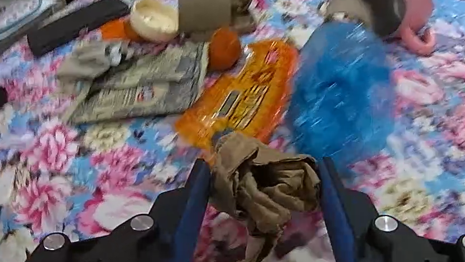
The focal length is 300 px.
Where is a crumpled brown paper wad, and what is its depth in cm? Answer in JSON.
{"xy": [265, 187], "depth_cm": 11.2}
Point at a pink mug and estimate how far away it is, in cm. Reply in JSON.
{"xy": [400, 9], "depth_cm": 26.4}
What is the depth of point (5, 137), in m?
0.195
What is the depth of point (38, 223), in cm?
14.0
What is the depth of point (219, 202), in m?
0.112
